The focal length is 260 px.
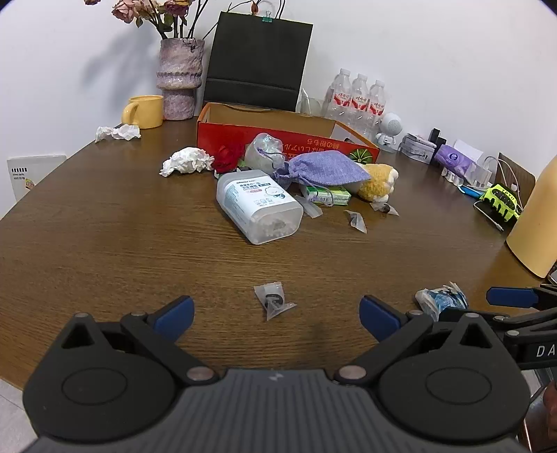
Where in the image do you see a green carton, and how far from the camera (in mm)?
(327, 195), 359 mm

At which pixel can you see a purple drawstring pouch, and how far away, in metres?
(323, 169), 0.362 metres

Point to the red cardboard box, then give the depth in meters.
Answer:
(222,134), 0.386 meters

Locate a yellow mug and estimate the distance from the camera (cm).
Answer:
(144, 110), 52.6 cm

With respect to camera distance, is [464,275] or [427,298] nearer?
[427,298]

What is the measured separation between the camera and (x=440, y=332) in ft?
0.253

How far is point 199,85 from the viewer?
631 millimetres

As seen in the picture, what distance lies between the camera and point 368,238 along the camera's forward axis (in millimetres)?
322

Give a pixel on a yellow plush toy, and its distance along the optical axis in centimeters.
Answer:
[377, 183], 38.2 centimeters

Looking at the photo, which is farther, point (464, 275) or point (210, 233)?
point (464, 275)

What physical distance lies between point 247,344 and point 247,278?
67 millimetres

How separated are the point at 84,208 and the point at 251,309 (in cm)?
25.1

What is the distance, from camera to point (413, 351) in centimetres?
7.2

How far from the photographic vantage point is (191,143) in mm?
501

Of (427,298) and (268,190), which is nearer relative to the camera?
(427,298)

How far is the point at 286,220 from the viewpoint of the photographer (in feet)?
0.880

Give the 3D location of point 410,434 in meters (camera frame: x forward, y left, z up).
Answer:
(0.036, -0.028, -0.041)

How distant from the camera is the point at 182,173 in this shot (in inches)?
14.54

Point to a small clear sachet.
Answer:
(274, 299)

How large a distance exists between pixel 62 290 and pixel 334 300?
0.250m

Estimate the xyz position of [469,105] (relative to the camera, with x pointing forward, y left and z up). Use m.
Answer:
(0.768, -0.802, 0.536)

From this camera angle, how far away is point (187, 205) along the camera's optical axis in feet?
1.010

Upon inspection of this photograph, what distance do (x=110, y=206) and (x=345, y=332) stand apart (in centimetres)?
30.2
